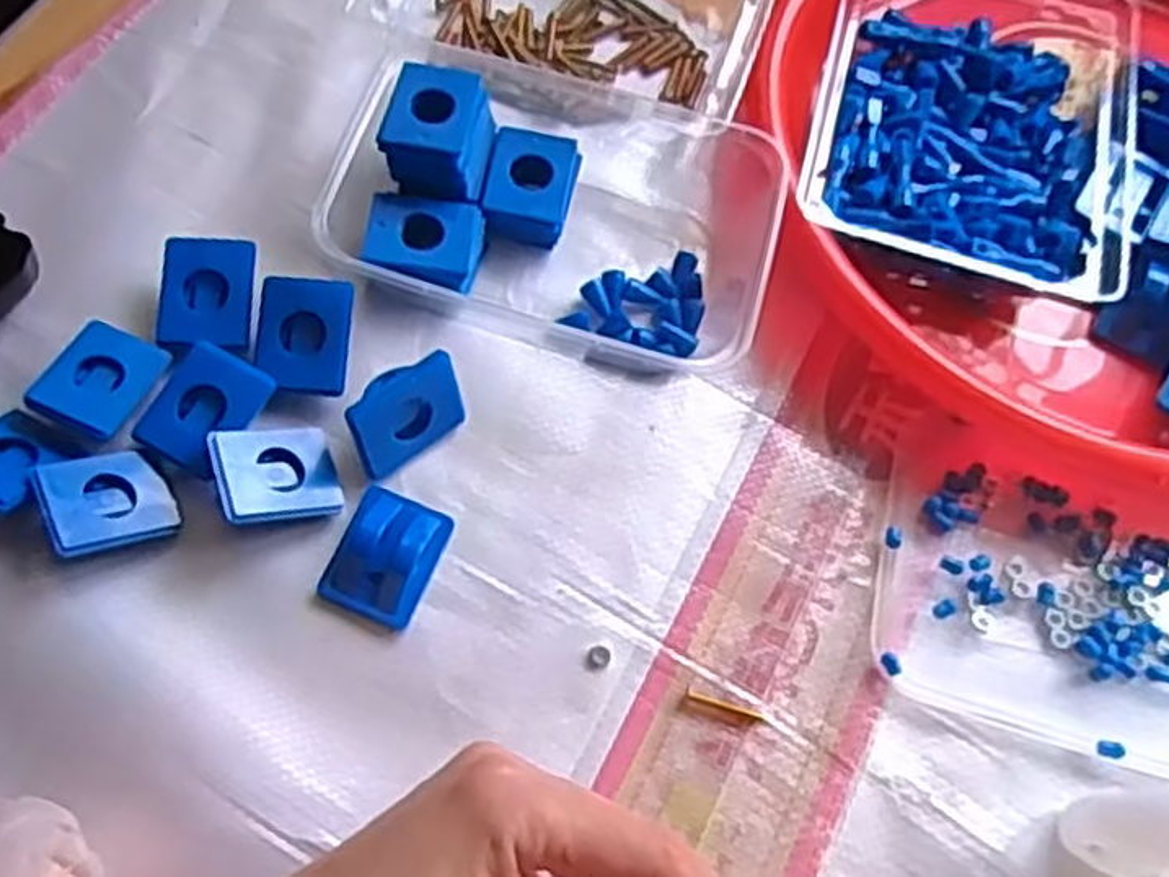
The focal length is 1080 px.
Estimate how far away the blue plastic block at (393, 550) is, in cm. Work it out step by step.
Edges: (414, 500), (358, 616)
Physical span ≈ 4.5 cm
Apparent span = √((414 − 358)² + (616 − 500)²) = 129 px
Distance = focal length × physical span ÷ apparent span = 1080 × 4.5 ÷ 129 = 37.7 cm
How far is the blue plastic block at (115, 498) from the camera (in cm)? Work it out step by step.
Edges: (41, 515), (169, 486)
Physical span ≈ 4.5 cm
Apparent span = √((169 − 41)² + (515 − 486)²) = 131 px
Distance = focal length × physical span ÷ apparent span = 1080 × 4.5 ÷ 131 = 37.1 cm
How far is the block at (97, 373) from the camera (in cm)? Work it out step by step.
Edges: (134, 335), (60, 426)
Physical span ≈ 4.1 cm
Apparent span = √((134 − 60)² + (426 − 335)²) = 117 px
Distance = focal length × physical span ÷ apparent span = 1080 × 4.1 ÷ 117 = 37.8 cm
